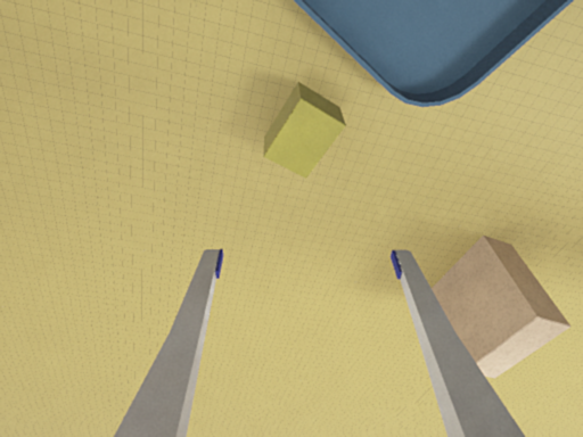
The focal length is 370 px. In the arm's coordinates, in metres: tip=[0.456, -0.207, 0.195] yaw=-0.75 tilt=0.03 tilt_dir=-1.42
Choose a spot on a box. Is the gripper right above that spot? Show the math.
Box: pixel (498, 306)
Going straight down, the gripper lands at: (297, 146)
Error right in the picture ~ 0.165 m
Error up in the picture ~ -0.128 m
Picture right, in the arm's axes = (cos(yaw), sin(yaw)) = (cos(-0.75), sin(-0.75)) = (0.732, -0.682)
Picture up, in the arm's axes = (-sin(yaw), cos(yaw)) = (0.682, 0.732)
Move = error right * picture right + error up * picture up = 0.165 * (0.732, -0.682) + (-0.128) * (0.682, 0.732) = (0.033, -0.206) m
Target = tip + move = (0.456, -0.207) + (0.033, -0.206) = (0.489, -0.413) m
Distance to move = sqrt(0.033**2 + (-0.206)**2) = 0.209 m
Lined up (within 0.02 m)? 0.209 >= 0.02, so no
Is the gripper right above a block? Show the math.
Block: pixel (303, 131)
Going straight down, the gripper lands at: (297, 146)
Error right in the picture ~ 0.004 m
Error up in the picture ~ 0.010 m
Picture right, in the arm's axes = (cos(yaw), sin(yaw)) = (cos(-0.75), sin(-0.75)) = (0.732, -0.682)
Picture up, in the arm's axes = (-sin(yaw), cos(yaw)) = (0.682, 0.732)
Move = error right * picture right + error up * picture up = 0.004 * (0.732, -0.682) + 0.010 * (0.682, 0.732) = (0.010, 0.005) m
Target = tip + move = (0.456, -0.207) + (0.010, 0.005) = (0.466, -0.202) m
Distance to move = sqrt(0.010**2 + 0.005**2) = 0.011 m
Lined up (within 0.02 m)? 0.011 < 0.02, so yes
